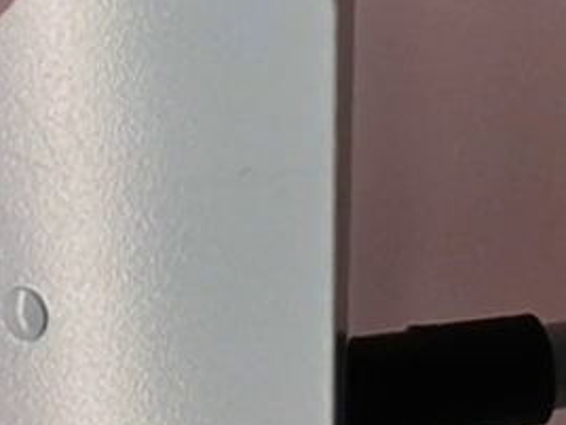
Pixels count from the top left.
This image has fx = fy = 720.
- Are the camera and point 294,326 separated by more than 0.2 metres?
- No
- Camera-wise, point 488,333 or point 1,259, which is closer? Answer in a sentence.
- Point 488,333 and point 1,259 differ in depth, and the closer of them is point 1,259.
- What's the z-distance of point 170,246 from the camera? Answer in a sentence.
- Along the camera's viewing axis, point 170,246 is 0.099 metres out.
- what is distance of point 237,381 to the camera
Answer in a sentence.
- The distance between the lens and point 237,381 is 0.098 metres.
- What is the true 3D distance from point 1,259 to point 170,246? Answer in a sentence.
- Point 170,246 lies at a distance from point 1,259 of about 0.028 metres.
